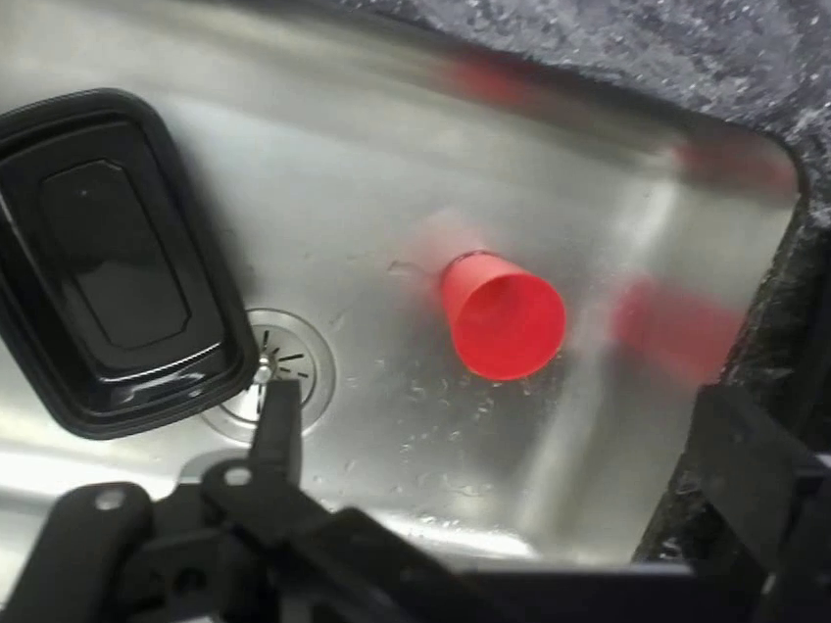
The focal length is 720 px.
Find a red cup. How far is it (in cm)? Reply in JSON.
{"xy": [506, 315], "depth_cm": 47.5}
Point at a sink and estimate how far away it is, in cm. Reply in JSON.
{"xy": [349, 159], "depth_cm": 50.3}
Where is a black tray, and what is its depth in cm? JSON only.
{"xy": [94, 257], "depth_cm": 50.3}
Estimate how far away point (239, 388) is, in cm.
50.3
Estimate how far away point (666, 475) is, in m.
0.53
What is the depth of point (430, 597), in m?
0.08
